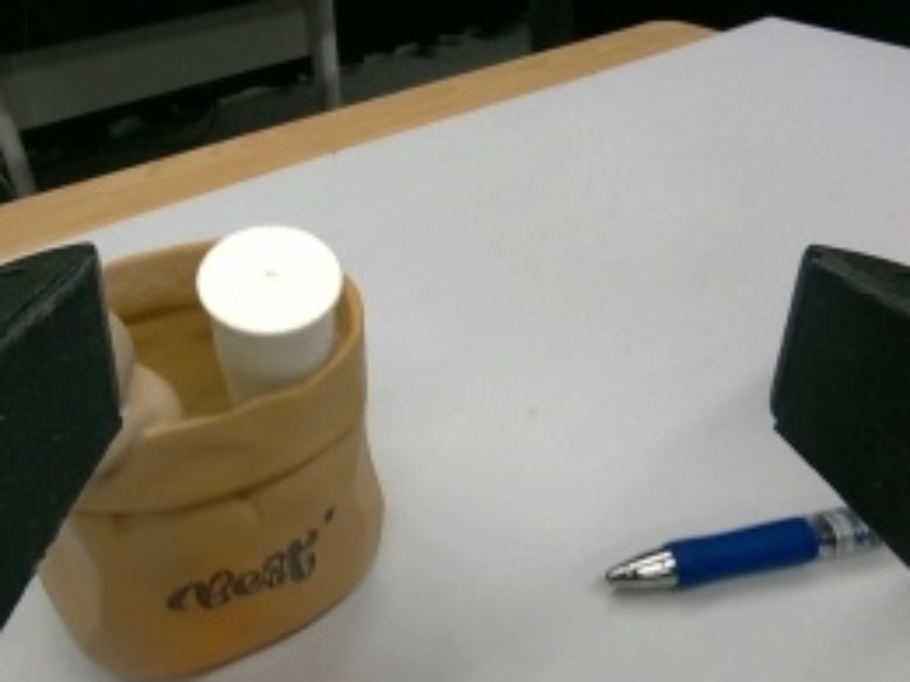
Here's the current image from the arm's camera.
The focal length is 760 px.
Operator: If rows were numbered upward starting from the bottom edge, which of the tan bear-shaped cup or the white cylinder at [271, 278] would be in a lower-numbered row?
Robot: the tan bear-shaped cup
Operator: Is a left pan the correct fix for the tan bear-shaped cup being off-centre?
Robot: yes
Operator: Gust hitting the tan bear-shaped cup on its centre-facing side: would it move right or left in the photo?
Robot: left
